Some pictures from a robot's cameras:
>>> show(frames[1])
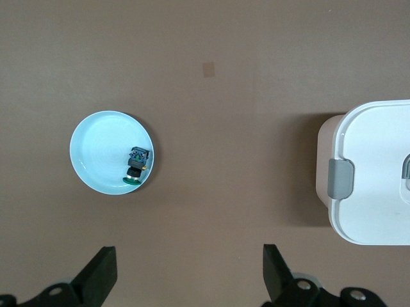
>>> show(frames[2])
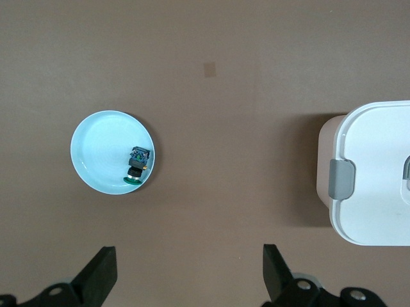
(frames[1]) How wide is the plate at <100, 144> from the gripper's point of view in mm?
184
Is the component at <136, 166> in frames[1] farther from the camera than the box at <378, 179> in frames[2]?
Yes.
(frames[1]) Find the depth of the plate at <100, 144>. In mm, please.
549
